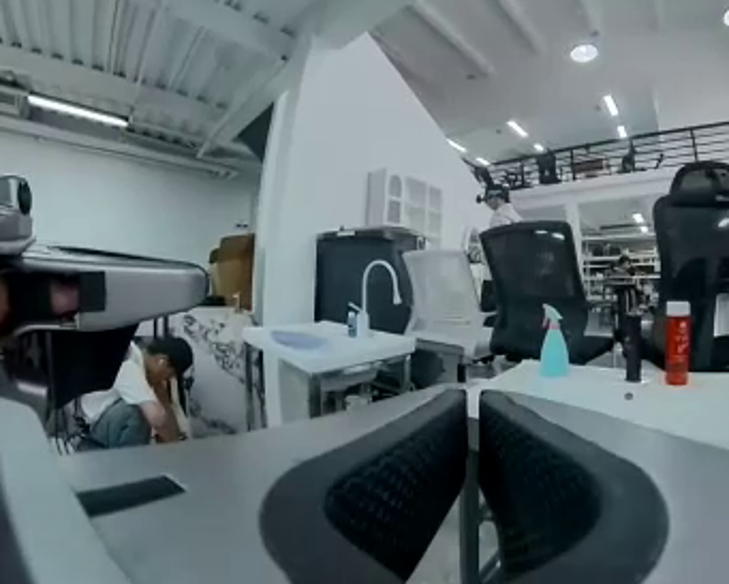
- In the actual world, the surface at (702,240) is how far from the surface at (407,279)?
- ~147cm
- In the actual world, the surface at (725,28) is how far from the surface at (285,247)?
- ~742cm
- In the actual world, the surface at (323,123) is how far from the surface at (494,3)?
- ~519cm
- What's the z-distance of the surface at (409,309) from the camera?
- ~190cm
